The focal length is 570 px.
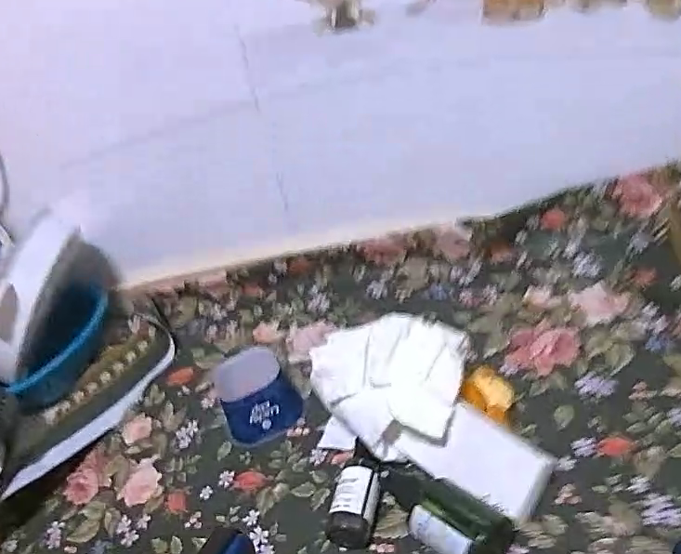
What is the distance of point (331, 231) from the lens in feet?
1.915

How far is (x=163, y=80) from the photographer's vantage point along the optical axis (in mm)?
521

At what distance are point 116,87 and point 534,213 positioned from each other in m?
0.436

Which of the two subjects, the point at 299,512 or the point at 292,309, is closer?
the point at 299,512

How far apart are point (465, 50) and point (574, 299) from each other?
0.242m

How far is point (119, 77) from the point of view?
20.59 inches

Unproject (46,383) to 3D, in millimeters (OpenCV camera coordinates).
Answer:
(-303, 91, 520)

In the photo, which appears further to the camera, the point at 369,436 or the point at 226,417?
the point at 226,417

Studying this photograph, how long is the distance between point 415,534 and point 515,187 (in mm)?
349

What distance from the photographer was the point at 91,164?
57.7 centimetres

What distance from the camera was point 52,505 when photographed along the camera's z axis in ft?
1.410

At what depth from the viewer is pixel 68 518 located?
41.1 cm

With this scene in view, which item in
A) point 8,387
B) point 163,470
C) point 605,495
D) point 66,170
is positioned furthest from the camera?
point 66,170

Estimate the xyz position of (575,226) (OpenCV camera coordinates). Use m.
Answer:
(0.223, -0.054, 0.517)

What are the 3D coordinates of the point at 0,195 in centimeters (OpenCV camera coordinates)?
(-41.7, -11.6, 60.3)

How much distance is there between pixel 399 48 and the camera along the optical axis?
477 millimetres

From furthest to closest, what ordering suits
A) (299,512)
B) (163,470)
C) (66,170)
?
(66,170)
(163,470)
(299,512)

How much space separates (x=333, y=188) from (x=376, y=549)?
1.146 feet

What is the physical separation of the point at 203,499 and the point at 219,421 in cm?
8.1

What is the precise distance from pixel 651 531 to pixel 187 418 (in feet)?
1.235

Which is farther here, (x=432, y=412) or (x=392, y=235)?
(x=392, y=235)

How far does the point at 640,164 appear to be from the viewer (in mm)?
486

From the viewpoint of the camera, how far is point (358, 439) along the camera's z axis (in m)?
0.373
